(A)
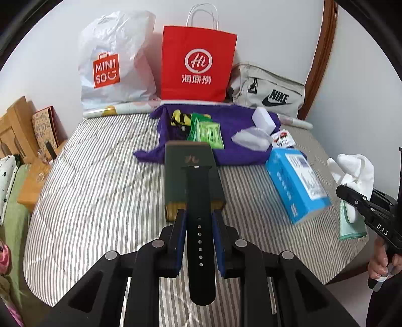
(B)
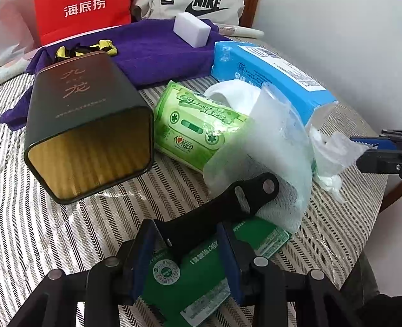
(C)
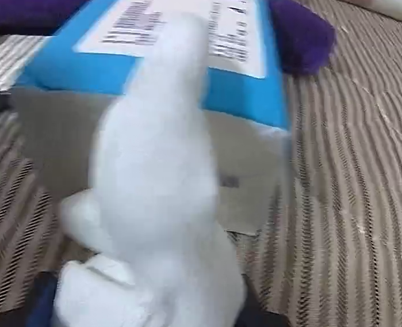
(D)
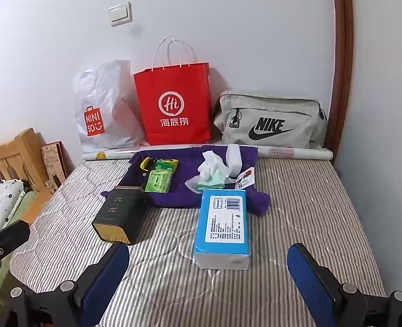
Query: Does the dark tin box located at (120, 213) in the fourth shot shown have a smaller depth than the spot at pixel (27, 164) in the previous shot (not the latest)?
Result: No.
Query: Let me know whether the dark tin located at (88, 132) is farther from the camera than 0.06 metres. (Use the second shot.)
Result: Yes.
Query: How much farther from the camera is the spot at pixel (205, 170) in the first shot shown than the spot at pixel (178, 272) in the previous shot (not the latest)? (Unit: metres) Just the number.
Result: 0.069
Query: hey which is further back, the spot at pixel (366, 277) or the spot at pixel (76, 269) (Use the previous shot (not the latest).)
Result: spot at pixel (366, 277)
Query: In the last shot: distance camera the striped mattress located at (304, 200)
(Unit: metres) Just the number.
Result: 0.453
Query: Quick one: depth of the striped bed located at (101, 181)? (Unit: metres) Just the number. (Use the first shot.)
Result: 0.255
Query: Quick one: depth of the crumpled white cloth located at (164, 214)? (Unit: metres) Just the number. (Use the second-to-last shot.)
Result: 0.077
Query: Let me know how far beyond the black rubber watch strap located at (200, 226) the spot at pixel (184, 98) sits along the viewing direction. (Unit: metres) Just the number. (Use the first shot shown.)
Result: 0.361
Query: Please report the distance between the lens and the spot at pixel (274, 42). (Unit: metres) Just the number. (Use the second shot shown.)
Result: 0.622
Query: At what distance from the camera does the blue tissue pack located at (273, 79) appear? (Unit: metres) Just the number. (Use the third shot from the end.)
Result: 0.185
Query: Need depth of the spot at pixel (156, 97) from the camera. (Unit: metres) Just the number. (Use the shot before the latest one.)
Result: 0.078
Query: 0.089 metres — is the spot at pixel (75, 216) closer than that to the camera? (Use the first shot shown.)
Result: No.
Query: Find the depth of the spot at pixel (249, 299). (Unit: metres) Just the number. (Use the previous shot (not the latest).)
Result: 0.099
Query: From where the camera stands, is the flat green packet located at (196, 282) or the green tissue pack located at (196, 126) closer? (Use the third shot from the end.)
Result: flat green packet
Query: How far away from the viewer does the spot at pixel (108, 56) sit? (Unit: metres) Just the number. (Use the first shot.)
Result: 0.271
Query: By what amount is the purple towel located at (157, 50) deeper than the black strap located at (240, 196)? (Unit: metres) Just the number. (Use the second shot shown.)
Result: 0.174
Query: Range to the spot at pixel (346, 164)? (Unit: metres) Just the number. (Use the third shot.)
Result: 0.180
